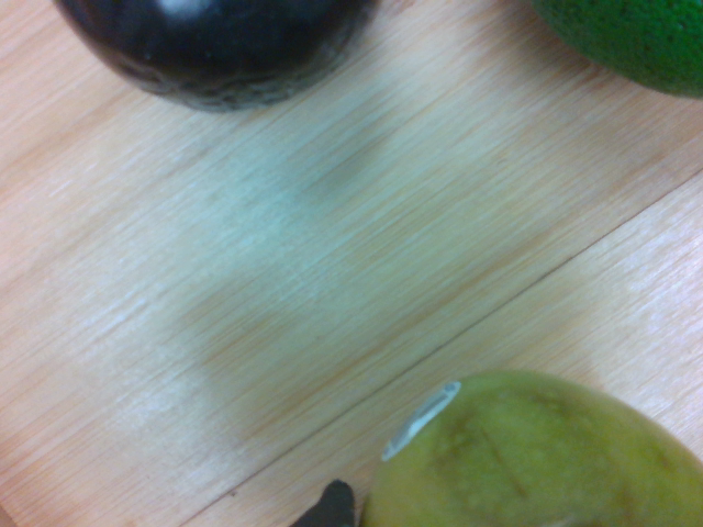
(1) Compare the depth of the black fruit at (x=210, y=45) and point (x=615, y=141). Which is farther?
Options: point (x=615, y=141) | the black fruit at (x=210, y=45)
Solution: point (x=615, y=141)
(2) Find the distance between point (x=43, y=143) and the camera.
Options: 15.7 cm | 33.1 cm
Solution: 15.7 cm
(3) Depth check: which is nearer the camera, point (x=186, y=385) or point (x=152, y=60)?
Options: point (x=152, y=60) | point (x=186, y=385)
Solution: point (x=152, y=60)
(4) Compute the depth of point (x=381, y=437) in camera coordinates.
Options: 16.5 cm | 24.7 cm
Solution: 16.5 cm
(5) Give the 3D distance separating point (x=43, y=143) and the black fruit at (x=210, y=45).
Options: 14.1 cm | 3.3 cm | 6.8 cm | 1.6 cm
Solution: 6.8 cm
